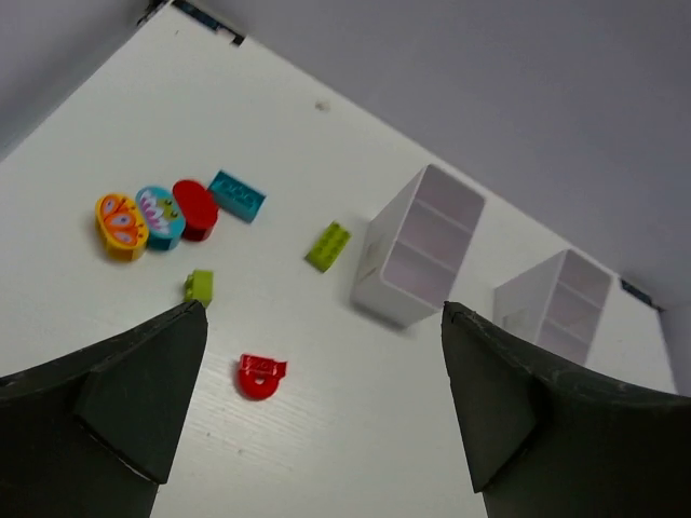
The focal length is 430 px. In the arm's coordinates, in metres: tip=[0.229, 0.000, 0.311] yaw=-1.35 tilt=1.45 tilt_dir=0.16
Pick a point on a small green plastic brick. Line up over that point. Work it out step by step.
Small green plastic brick: pixel (335, 237)
Where the gripper would land: (168, 435)
Offset right in the picture ≈ 0.150 m
Offset up in the picture ≈ 0.248 m
Picture right, in the arm's axes = (cos(yaw), sin(yaw)) = (cos(-1.35), sin(-1.35)) = (0.219, -0.976)
Picture up, in the arm's axes = (-sin(yaw), cos(yaw)) = (0.976, 0.219)
Move = offset right × picture right + offset up × picture up = 0.150 × (0.219, -0.976) + 0.248 × (0.976, 0.219) = (0.275, -0.092) m
Target = tip + move = (0.229, 0.000) + (0.275, -0.092) = (0.504, -0.092) m
Length of the move = √(0.275² + (-0.092)²) = 0.290 m
Lined up to begin with (within 0.02 m)? 0.290 ≥ 0.02, so no
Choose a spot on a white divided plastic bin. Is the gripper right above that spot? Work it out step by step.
White divided plastic bin: pixel (418, 237)
Where the gripper would land: (168, 435)
Offset right in the picture ≈ 0.247 m
Offset up in the picture ≈ 0.253 m
Picture right, in the arm's axes = (cos(yaw), sin(yaw)) = (cos(-1.35), sin(-1.35)) = (0.219, -0.976)
Picture up, in the arm's axes = (-sin(yaw), cos(yaw)) = (0.976, 0.219)
Move = offset right × picture right + offset up × picture up = 0.247 × (0.219, -0.976) + 0.253 × (0.976, 0.219) = (0.301, -0.186) m
Target = tip + move = (0.229, 0.000) + (0.301, -0.186) = (0.530, -0.186) m
Length of the move = √(0.301² + (-0.186)²) = 0.354 m
Lined up (within 0.02 m)? 0.354 ≥ 0.02, so no
